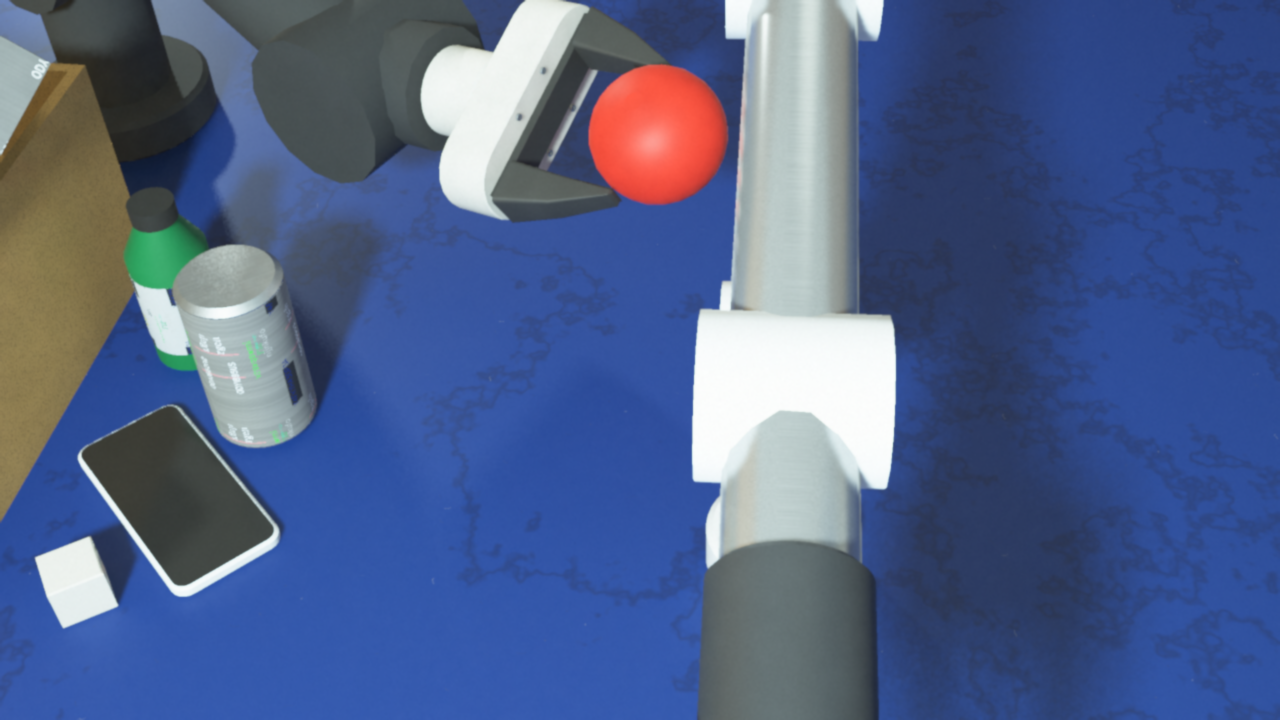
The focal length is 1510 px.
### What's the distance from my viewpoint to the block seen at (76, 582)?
Approx. 860 mm

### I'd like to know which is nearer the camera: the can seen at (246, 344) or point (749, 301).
Point (749, 301)

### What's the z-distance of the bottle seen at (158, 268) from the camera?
Approx. 963 mm

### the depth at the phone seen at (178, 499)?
Approx. 933 mm

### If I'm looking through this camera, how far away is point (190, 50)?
Approx. 1244 mm

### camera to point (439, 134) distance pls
Approx. 994 mm

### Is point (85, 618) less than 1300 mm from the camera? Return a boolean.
True

